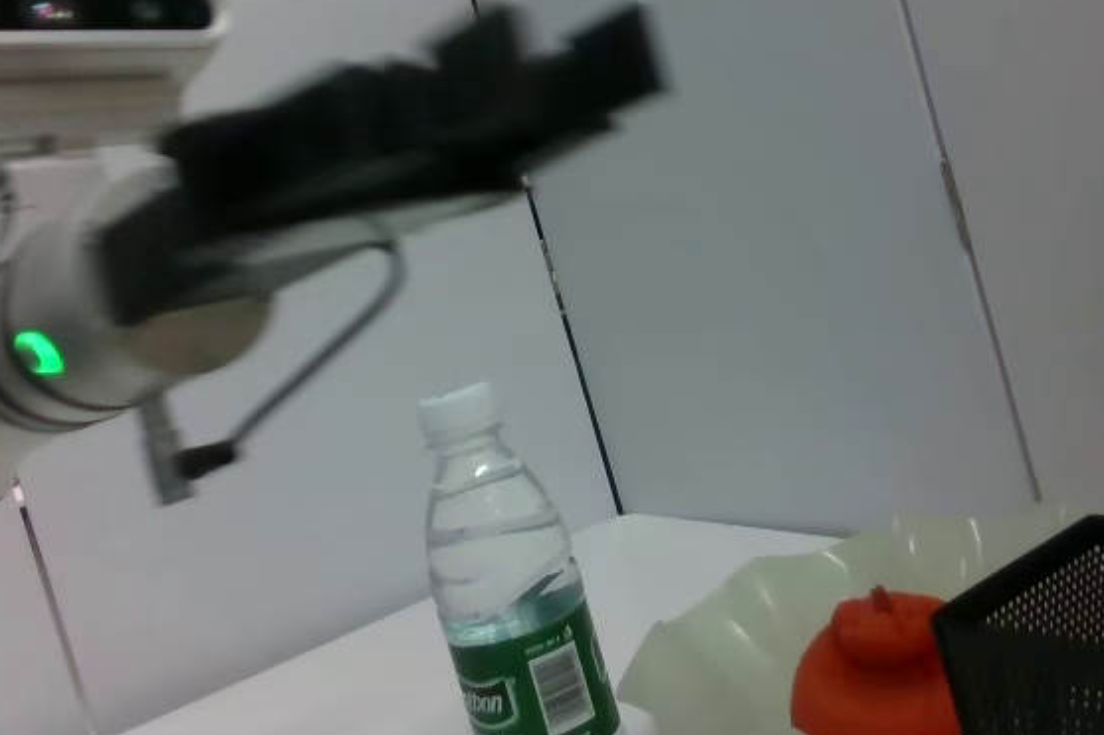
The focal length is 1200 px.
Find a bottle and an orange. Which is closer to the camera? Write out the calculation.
Bottle: pixel (506, 609), depth ≈ 47.5 cm
Orange: pixel (873, 658), depth ≈ 42.1 cm
Comparison: 42.1 < 47.5
Answer: orange
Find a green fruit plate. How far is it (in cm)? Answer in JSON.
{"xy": [744, 638], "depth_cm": 52.8}
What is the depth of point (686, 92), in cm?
76.5
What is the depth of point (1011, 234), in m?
0.59
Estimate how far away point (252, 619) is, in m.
0.84
